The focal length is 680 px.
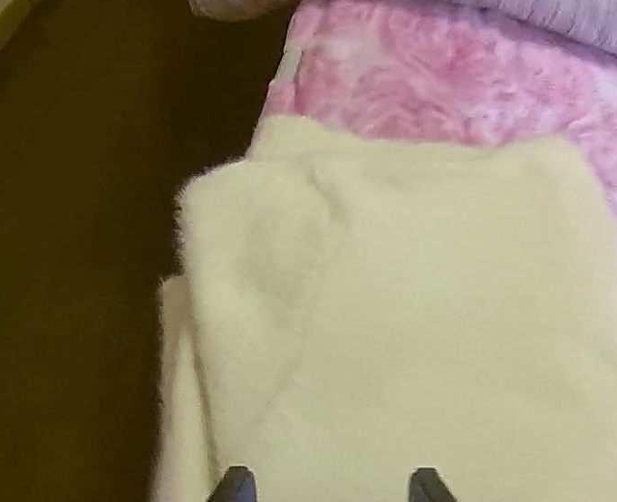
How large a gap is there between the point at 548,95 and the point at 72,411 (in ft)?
2.67

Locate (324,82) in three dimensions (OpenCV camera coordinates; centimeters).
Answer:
(1.2, -13.1, 52.1)

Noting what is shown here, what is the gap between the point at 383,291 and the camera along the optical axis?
30.4cm

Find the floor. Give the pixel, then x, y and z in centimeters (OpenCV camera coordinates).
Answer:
[1, 247], at (-56.3, -1.8, 117.0)

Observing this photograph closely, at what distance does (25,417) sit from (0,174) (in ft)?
1.76

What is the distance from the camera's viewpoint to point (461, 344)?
11.58 inches

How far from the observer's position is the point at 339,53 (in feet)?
1.78

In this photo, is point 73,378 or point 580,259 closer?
point 580,259

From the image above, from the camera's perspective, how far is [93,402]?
1003 mm

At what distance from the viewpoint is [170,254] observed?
1.17 metres

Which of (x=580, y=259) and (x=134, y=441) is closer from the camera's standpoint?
(x=580, y=259)

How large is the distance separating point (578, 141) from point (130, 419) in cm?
76.3

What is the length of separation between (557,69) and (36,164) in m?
1.06

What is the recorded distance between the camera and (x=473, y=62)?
54.2 cm

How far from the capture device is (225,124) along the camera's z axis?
136.6 cm

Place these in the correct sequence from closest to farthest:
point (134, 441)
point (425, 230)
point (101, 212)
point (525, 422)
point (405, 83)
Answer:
1. point (525, 422)
2. point (425, 230)
3. point (405, 83)
4. point (134, 441)
5. point (101, 212)

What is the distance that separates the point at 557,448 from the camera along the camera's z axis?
27.2cm

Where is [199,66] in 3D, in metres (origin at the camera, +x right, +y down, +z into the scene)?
(-0.242, -0.415, 1.482)
